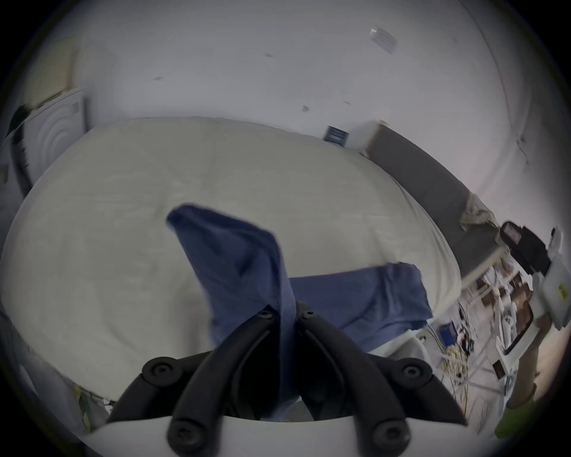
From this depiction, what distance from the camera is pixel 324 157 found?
775mm

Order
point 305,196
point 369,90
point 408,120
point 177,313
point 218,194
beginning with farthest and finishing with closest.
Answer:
point 408,120 > point 369,90 > point 305,196 > point 218,194 > point 177,313

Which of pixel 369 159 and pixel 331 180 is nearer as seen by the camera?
pixel 331 180

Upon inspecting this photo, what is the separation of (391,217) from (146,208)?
2.575 ft

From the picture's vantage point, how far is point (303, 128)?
3.432 feet

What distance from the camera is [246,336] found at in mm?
68

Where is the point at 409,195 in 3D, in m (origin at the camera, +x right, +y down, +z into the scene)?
(0.706, -0.194, 0.786)

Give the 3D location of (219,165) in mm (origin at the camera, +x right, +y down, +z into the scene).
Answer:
(-197, -189, 458)

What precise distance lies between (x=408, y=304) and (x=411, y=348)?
124 millimetres

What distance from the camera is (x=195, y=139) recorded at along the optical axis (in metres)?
0.54

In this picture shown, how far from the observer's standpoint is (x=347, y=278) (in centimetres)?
33.1

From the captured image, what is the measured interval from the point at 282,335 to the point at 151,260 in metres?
0.27

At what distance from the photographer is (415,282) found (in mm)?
349

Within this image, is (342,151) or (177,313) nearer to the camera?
(177,313)

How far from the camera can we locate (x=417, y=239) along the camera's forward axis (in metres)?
0.55

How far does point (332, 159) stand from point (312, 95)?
516 millimetres

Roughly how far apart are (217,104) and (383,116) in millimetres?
1235

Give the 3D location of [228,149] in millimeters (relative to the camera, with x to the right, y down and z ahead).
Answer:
(-207, -287, 546)

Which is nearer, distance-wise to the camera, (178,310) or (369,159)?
(178,310)

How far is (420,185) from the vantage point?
28.85 inches

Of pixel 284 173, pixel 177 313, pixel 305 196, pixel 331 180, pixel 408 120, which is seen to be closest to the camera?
pixel 177 313

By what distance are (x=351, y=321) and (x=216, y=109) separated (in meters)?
1.20

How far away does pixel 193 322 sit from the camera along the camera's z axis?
0.643 feet
